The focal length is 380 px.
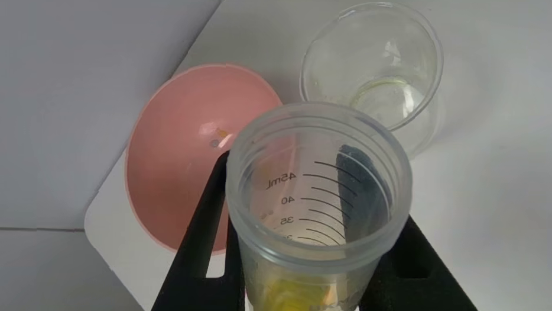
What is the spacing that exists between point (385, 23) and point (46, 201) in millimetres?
351

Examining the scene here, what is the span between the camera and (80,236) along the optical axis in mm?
438

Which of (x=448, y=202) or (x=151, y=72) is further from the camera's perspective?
(x=151, y=72)

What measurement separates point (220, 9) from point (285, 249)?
0.380 m

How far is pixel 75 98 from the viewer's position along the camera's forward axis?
335 mm

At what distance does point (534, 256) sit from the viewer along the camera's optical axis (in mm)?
267

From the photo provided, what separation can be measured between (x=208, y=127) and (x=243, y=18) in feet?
0.401

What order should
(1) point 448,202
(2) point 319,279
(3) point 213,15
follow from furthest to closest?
(3) point 213,15 > (1) point 448,202 > (2) point 319,279

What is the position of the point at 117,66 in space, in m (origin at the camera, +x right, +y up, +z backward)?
(-0.147, 0.083, -0.352)

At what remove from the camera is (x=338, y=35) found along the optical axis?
0.243 metres

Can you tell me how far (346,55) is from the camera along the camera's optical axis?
0.891 feet

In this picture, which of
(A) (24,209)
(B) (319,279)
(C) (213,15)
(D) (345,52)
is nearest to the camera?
(B) (319,279)

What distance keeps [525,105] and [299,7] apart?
20.8 cm

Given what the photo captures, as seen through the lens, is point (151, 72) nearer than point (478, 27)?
No

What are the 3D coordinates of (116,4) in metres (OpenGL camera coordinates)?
(-0.133, 0.125, -0.316)

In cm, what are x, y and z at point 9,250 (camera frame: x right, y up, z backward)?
(-27.0, -9.6, -36.8)

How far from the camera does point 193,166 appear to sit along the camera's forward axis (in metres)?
0.355

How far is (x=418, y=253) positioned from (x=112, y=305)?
2.021ft

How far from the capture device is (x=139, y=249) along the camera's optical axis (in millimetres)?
389

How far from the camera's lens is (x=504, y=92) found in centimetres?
29.3

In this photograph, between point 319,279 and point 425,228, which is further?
point 425,228

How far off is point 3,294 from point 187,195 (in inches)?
9.67

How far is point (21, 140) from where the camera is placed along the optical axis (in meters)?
0.316
